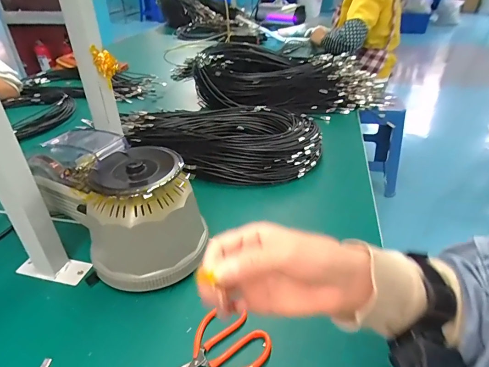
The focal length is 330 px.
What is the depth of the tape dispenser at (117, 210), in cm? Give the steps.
Endpoints: (87, 128), (161, 288)
Actual size ≈ 25.0 cm
Apparent size = √((161 − 87)² + (288 − 128)²) = 176 px
Depth = focal length × actual size / apparent size = 330 × 25.0 / 176 = 46.9 cm
